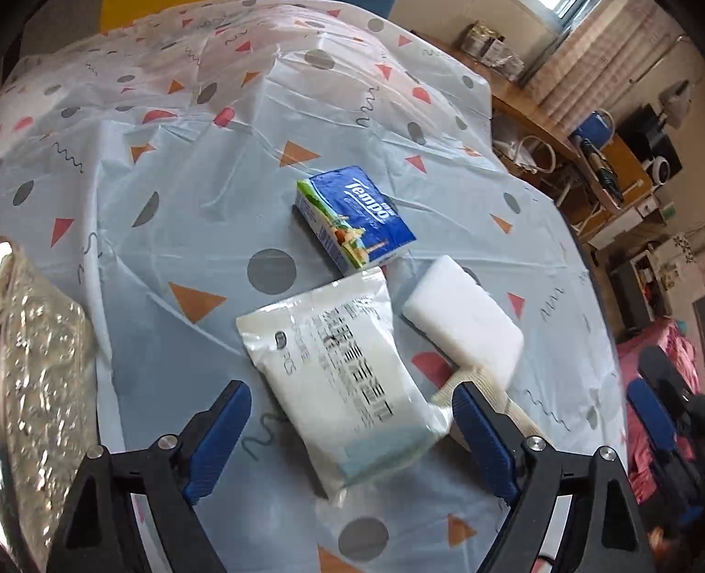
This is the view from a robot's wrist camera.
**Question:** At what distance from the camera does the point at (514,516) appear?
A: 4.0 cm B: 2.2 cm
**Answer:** A: 4.0 cm

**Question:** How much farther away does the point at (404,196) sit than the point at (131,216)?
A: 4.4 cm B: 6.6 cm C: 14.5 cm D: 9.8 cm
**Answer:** D: 9.8 cm

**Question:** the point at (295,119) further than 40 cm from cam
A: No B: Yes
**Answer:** A: No

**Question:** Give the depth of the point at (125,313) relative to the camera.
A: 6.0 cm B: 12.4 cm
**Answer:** B: 12.4 cm

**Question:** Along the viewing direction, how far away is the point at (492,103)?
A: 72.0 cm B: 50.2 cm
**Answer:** B: 50.2 cm

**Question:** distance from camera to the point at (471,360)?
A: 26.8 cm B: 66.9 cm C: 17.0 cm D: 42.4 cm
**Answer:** C: 17.0 cm

